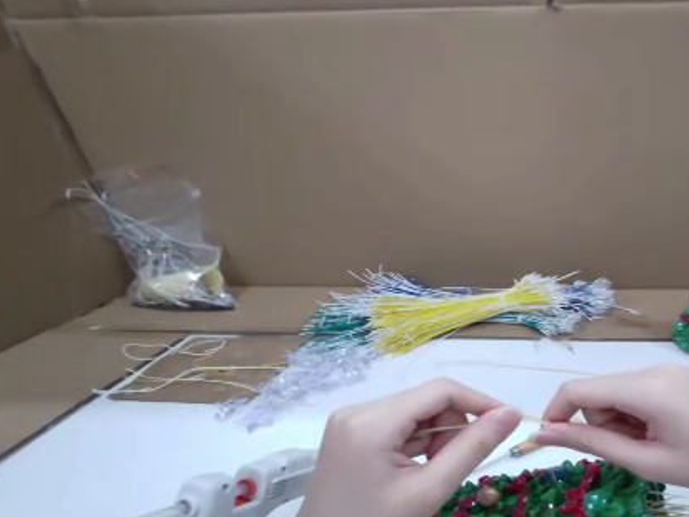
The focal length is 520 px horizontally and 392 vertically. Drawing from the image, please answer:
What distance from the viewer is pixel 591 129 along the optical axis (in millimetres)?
588

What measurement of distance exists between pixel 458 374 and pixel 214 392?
23.5 cm

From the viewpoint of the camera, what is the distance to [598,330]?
53.3cm

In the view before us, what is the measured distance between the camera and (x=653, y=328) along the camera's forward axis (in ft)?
1.725

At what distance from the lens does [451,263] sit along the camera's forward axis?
724 mm

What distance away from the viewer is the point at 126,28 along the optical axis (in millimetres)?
737

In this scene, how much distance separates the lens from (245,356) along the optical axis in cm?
61.1

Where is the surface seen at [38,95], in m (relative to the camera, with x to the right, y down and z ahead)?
(-0.330, -0.241, 0.769)

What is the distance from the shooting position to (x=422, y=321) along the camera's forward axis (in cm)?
58.2

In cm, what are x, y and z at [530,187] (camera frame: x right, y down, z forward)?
(23.3, -12.3, 64.5)

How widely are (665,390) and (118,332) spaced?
0.669 metres

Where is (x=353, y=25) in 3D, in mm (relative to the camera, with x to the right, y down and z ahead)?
(19, -344, 654)

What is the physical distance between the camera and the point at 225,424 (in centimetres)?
48.7

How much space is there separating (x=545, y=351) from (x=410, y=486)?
37.5 centimetres

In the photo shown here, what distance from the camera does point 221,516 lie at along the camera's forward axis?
0.277m

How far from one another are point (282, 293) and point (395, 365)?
30.2cm
